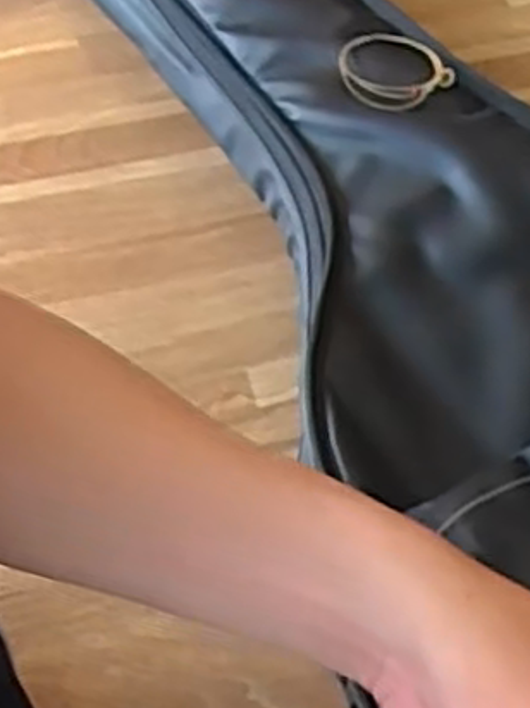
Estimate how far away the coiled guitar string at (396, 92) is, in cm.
67.5
